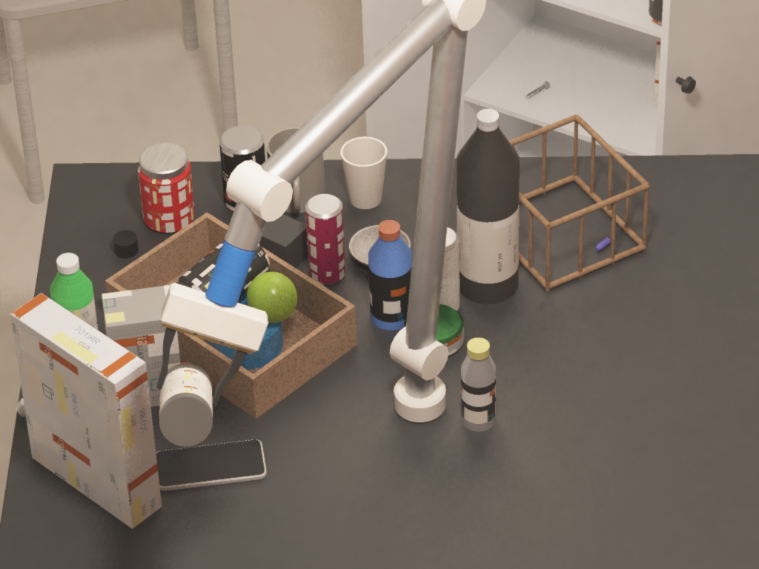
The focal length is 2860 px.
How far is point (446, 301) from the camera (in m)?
4.05
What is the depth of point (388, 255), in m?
3.98
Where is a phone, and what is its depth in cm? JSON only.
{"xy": [210, 464], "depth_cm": 386.0}
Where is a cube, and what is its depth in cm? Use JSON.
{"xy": [286, 240], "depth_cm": 412.6}
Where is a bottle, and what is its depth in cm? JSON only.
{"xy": [186, 405], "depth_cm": 342.5}
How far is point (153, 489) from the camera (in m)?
3.78
